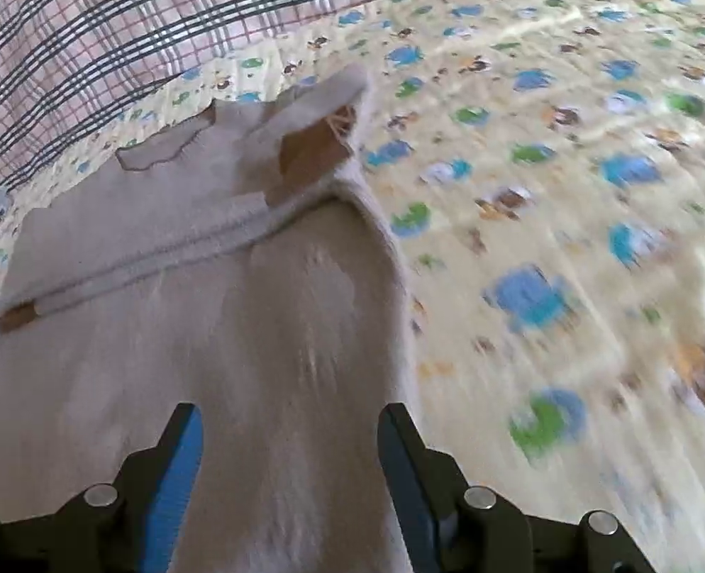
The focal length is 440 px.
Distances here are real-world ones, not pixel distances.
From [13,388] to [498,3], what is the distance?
61.5cm

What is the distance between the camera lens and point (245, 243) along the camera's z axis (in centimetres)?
30.1

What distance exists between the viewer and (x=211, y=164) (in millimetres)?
395

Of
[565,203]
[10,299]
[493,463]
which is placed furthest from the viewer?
[10,299]

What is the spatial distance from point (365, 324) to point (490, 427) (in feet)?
0.26

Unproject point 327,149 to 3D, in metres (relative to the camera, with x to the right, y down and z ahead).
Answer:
(-0.016, -0.095, 0.293)

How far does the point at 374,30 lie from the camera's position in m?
0.45

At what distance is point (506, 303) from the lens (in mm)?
178

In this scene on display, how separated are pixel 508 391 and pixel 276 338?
0.415ft

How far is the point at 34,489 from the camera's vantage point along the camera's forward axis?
0.688ft

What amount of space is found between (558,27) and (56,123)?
73.2cm

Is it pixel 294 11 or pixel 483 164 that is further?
pixel 294 11

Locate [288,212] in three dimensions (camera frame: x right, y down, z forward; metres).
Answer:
(-0.042, -0.050, 0.288)

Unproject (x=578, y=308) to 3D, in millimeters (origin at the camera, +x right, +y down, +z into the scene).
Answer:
(92, 8, 160)

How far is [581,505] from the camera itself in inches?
4.46

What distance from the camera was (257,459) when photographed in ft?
0.58

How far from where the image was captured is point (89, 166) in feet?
1.73

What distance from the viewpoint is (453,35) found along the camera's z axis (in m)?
0.37

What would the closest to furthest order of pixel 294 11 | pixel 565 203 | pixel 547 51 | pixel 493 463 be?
pixel 493 463 → pixel 565 203 → pixel 547 51 → pixel 294 11

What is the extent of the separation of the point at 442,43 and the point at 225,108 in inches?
9.59

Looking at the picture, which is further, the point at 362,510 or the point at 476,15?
the point at 476,15

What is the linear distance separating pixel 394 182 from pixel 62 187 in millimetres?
524

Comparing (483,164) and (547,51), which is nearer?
(483,164)
